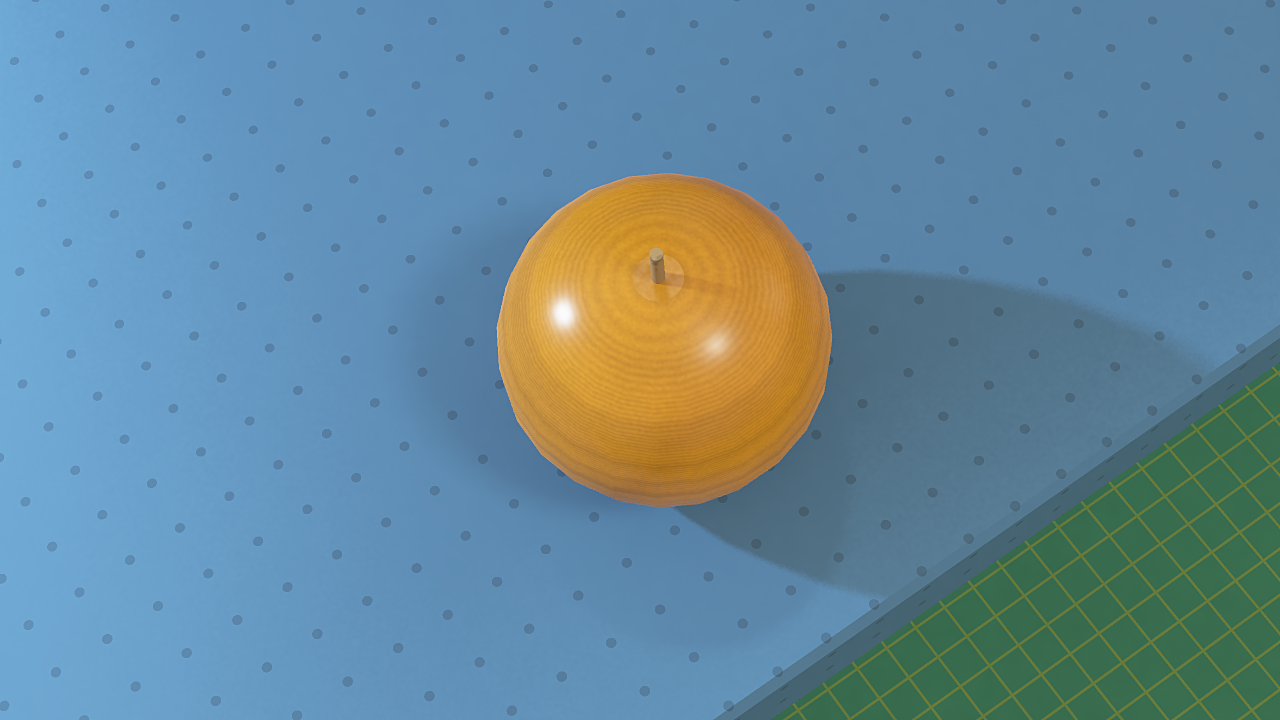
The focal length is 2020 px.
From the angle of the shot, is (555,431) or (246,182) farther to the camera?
(246,182)

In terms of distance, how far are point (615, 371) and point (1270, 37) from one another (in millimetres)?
180

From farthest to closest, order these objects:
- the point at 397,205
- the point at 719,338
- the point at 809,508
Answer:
the point at 397,205 > the point at 809,508 > the point at 719,338

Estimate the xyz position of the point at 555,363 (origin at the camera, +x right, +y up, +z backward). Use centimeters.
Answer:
(-1.5, -0.1, -36.8)

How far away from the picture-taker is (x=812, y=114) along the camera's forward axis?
0.44 metres

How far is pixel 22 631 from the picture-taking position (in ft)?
1.34

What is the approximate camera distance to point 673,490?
0.38 meters

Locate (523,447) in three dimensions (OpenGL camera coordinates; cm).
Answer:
(-2.4, -1.8, -41.7)

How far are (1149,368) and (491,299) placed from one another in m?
0.14

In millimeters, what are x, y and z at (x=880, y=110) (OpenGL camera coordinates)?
(53, 55, -442)

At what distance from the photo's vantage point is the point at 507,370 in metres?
0.38

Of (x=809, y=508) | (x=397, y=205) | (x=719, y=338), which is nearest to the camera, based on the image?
(x=719, y=338)

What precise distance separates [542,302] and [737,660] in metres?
0.08

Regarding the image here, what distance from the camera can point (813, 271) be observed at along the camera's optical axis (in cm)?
38.3

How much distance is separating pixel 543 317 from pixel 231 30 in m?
0.13

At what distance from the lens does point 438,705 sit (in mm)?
398

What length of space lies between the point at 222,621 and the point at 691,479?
0.340ft

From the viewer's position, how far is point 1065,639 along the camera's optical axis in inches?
41.41

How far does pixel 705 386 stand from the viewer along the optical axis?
1.189 feet

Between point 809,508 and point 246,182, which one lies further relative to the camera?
point 246,182

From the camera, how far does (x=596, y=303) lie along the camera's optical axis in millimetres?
365

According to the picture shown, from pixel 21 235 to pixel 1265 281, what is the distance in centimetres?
26.7
